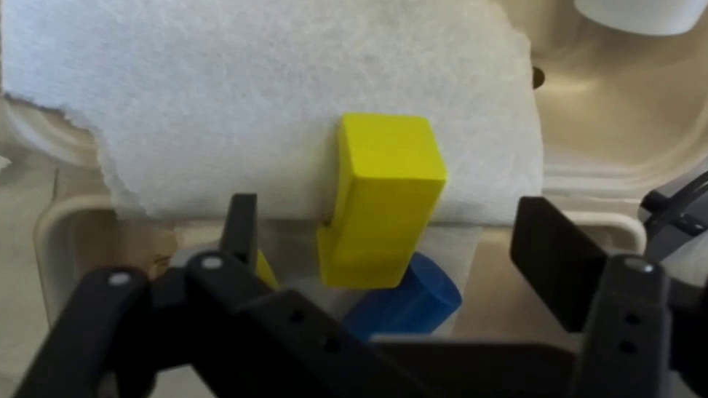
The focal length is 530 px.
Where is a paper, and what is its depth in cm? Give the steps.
Pixel: (252, 46)
Edge pixels: (1, 63), (530, 63)
Span in pixels = 530 − 1 = 529 px
Actual span ≈ 17.6 cm
Distance from the camera = focal length × actual span / span in pixels = 530 × 17.6 / 529 = 17.6 cm
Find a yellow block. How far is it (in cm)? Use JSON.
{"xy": [386, 206], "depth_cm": 16.5}
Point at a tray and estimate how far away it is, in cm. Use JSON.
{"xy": [623, 133], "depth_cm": 19.9}
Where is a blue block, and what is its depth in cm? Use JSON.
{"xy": [404, 308], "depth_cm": 21.5}
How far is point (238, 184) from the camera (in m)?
0.177
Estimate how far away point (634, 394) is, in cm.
7.3
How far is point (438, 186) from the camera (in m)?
0.160
